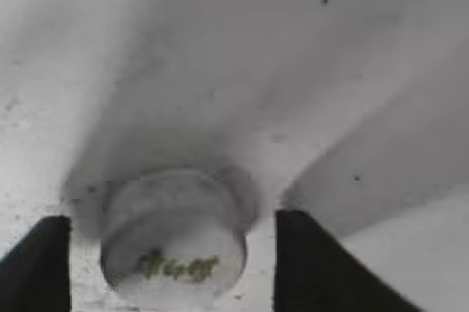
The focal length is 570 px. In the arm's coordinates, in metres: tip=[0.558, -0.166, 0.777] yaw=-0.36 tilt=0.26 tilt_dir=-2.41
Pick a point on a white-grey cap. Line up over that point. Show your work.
White-grey cap: at (173, 253)
Where the gripper would land: (174, 260)
Offset right in the picture ≈ 0.001 m
Offset up in the picture ≈ 0.015 m
Picture right, in the arm's axes = (cos(yaw), sin(yaw)) = (cos(-0.36), sin(-0.36)) = (0.936, -0.352)
Picture up, in the arm's axes = (-sin(yaw), cos(yaw)) = (0.352, 0.936)
Move = offset right · picture right + offset up · picture up = 0.001 · (0.936, -0.352) + 0.015 · (0.352, 0.936) = (0.006, 0.014) m
Target = tip + move = (0.558, -0.166) + (0.006, 0.014) = (0.564, -0.152) m
Length of the move = √(0.006² + 0.014²) = 0.015 m
Lined up to begin with (within 0.02 m)? 0.015 < 0.02, so yes
